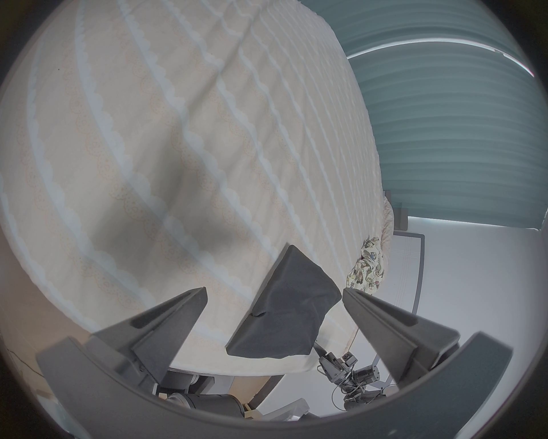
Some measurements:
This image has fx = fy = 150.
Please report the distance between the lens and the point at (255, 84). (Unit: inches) 7.2 inches
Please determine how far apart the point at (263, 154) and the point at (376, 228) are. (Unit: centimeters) 103.8 centimeters
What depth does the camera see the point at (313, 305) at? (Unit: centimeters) 30.4 centimeters
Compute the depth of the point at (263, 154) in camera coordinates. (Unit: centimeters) 21.0 centimeters
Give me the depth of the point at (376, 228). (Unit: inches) 36.2 inches
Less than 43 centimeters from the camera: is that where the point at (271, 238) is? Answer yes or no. yes
